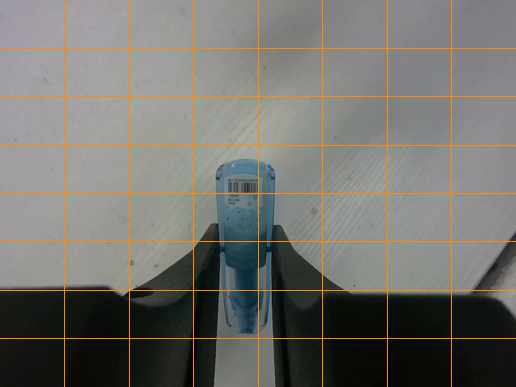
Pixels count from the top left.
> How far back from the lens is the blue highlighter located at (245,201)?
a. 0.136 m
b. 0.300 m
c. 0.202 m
a. 0.136 m
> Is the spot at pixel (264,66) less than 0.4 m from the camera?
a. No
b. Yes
b. Yes
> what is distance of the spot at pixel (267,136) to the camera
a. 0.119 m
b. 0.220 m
b. 0.220 m
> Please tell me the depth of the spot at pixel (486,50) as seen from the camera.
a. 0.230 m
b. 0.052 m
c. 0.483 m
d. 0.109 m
a. 0.230 m
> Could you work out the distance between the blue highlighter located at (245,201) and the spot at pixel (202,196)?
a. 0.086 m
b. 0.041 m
a. 0.086 m
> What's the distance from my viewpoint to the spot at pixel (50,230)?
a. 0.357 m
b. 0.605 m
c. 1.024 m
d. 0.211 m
d. 0.211 m
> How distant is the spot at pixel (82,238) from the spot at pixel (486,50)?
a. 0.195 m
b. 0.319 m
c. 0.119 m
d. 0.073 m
b. 0.319 m
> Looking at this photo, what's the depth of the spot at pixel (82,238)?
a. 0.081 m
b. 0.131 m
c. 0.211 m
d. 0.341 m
c. 0.211 m
